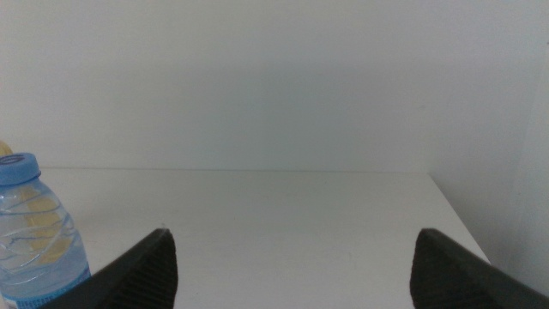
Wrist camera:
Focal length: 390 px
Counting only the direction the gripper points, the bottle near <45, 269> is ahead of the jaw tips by 13.1 centimeters.
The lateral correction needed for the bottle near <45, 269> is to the left.
